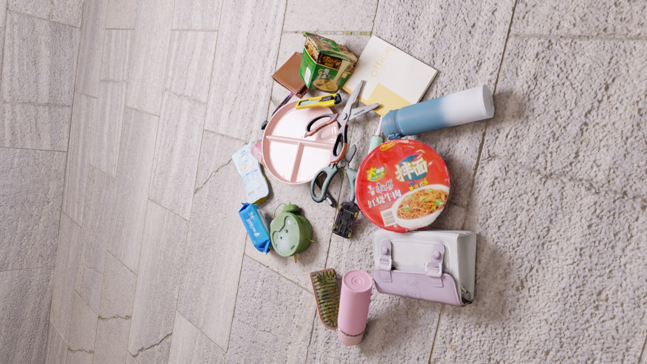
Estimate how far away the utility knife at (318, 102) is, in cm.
114.7
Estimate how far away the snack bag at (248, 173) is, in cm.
137.7
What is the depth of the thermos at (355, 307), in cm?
103.7
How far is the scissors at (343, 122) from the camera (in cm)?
110.4
